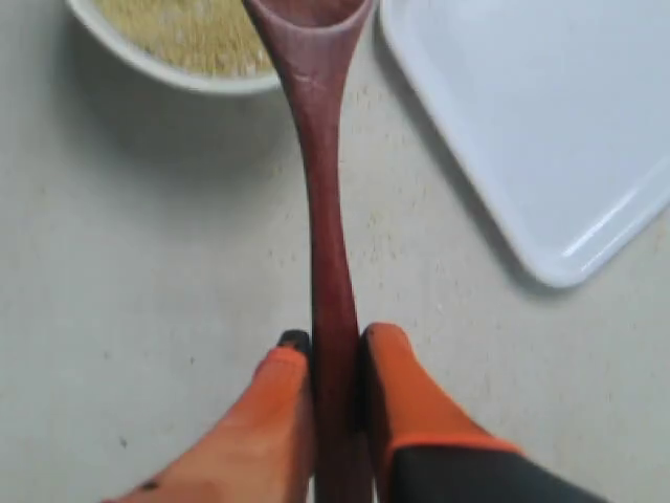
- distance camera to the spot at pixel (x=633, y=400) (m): 0.313
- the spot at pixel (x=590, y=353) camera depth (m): 0.305
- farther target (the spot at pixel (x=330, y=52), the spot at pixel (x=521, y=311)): spot at pixel (x=521, y=311)
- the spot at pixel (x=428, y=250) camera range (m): 0.280
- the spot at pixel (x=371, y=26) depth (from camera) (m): 0.274
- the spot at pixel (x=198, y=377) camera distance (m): 0.249
